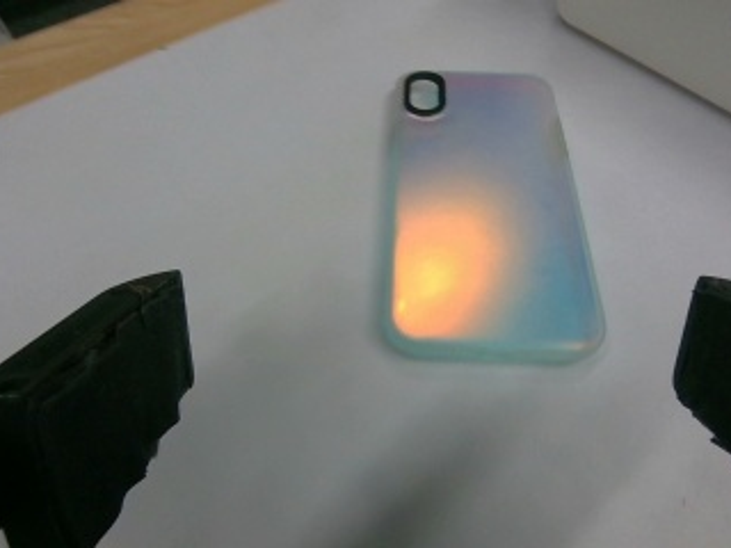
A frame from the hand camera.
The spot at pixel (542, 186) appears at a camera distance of 21.1 centimeters.
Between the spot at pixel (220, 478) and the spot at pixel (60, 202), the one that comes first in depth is the spot at pixel (220, 478).
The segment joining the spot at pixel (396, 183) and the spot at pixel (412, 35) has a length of 11.2 centimeters.
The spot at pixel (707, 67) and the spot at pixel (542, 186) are 10.6 centimeters apart.
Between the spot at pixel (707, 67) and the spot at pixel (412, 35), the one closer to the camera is the spot at pixel (707, 67).
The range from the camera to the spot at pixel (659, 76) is 25.1 centimeters.
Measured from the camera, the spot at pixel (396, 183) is 21.2 centimeters away.
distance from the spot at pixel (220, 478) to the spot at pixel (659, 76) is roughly 27.5 centimeters
